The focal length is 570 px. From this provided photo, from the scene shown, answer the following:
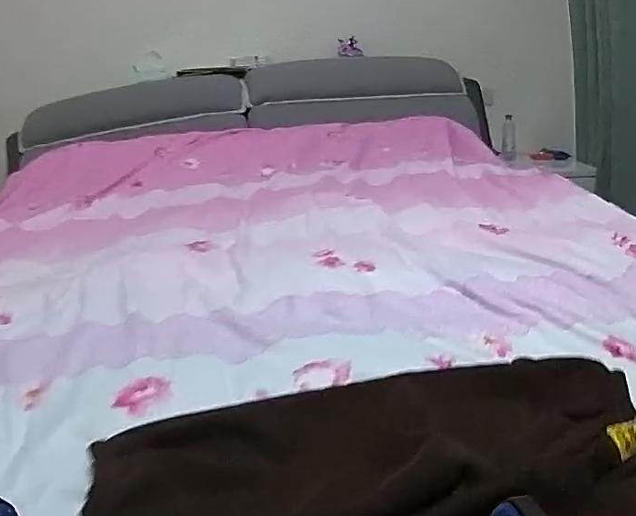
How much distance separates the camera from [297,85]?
84.10 inches

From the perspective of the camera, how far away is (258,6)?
88.49 inches

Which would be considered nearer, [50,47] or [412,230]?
[412,230]

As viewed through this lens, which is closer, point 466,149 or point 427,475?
point 427,475

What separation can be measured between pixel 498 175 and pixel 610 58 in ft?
3.938

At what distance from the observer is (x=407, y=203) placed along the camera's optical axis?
1191 mm

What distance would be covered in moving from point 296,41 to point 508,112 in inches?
40.30

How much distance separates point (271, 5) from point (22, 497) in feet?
7.342

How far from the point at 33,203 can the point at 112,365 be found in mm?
1040

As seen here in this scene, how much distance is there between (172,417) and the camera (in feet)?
1.701

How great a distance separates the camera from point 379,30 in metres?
2.339

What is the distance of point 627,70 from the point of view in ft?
6.435

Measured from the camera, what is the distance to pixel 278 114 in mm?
2075

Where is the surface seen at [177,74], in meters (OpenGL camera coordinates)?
(-0.540, 0.749, -2.131)

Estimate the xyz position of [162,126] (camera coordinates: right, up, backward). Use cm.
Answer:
(-56.0, 49.8, -199.8)

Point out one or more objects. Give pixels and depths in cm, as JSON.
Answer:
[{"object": "grey headboard", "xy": [244, 104], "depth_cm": 211.9}, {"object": "pink floral bed cover", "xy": [261, 248], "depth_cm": 97.3}]

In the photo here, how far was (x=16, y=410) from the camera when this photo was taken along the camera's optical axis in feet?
1.941
